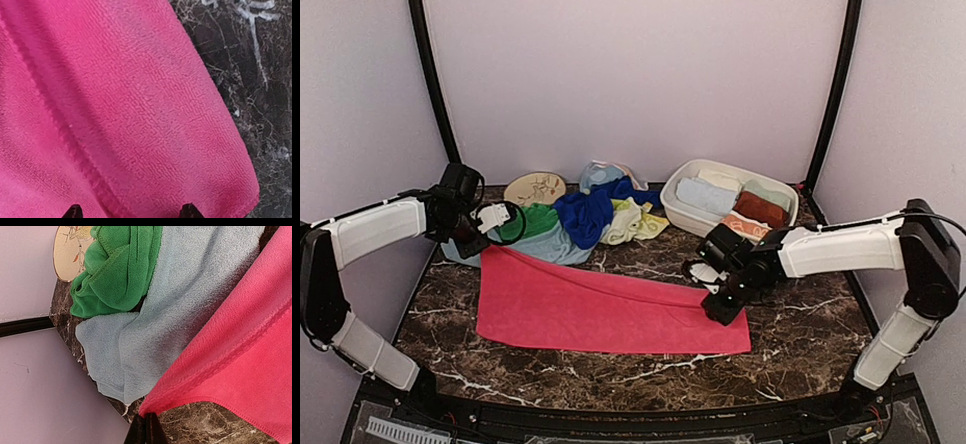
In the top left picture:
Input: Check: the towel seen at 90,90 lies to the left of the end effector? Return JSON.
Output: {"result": true}
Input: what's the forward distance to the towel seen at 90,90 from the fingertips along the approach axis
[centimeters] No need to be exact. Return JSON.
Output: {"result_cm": 3}
